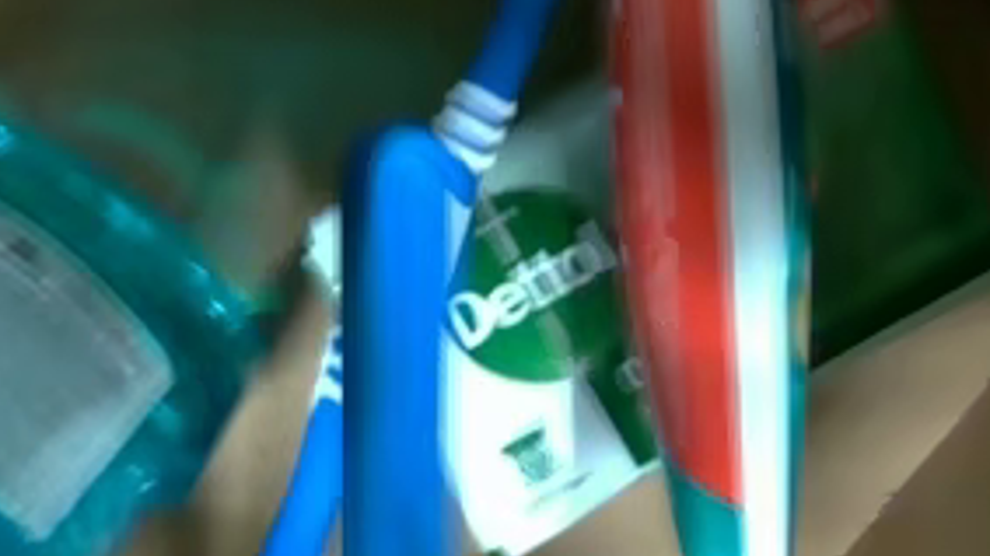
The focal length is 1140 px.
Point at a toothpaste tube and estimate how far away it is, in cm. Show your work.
Pixel: (711, 155)
Edges: (631, 302), (805, 297)
Apparent size = √((805 − 631)² + (302 − 297)²) = 174 px
True size ≈ 2.0 cm
Distance from the camera = focal length × true size ÷ apparent size = 1140 × 2.0 ÷ 174 = 13.1 cm
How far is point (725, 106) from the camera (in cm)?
12.8
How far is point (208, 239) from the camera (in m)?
0.182
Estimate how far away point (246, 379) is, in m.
0.183
